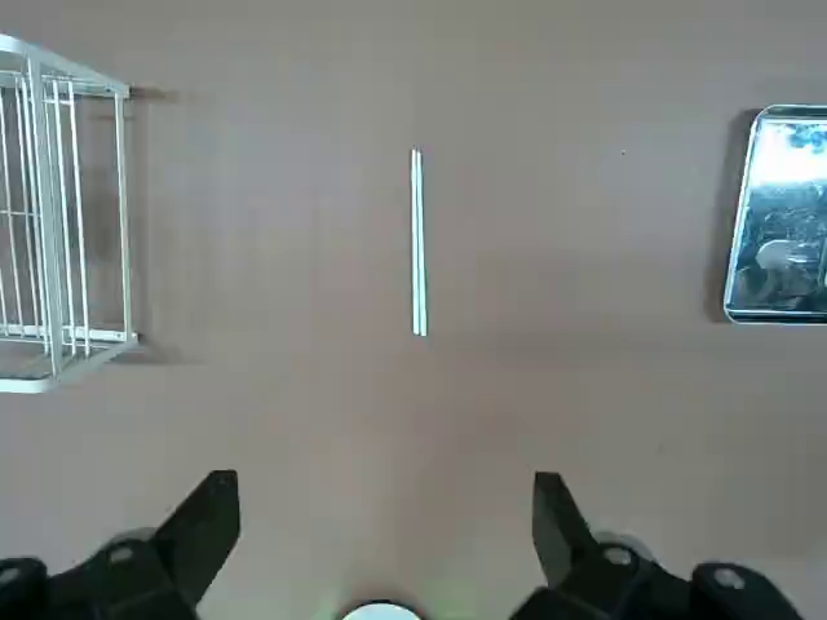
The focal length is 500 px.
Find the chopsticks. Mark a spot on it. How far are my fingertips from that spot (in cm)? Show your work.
Where the fingertips would meet: pixel (389, 479), depth ~ 15.6 cm
Chopsticks: pixel (418, 244), depth ~ 62.6 cm
Forward = object depth - fingertip depth = 62.6 - 15.6 = 47.0 cm
Right of the fingertips ~ 1.1 cm
Down from the fingertips ~ -14.1 cm
Straight-line distance = sqrt(forward**2 + right**2 + down**2) = sqrt(47.0**2 + 1.1**2 + (-14.1)**2) = 49.1 cm
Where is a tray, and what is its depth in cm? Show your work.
Pixel: (774, 213)
Edge pixels: (774, 105), (774, 323)
Size in pixels = 323 - 105 = 218 px
True size ~ 26.6 cm
Distance from the camera = focal length * true size / size in pixels = 500 * 26.6 / 218 = 61.0 cm
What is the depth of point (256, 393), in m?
0.663
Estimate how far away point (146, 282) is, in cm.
63.2
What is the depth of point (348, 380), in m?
0.661
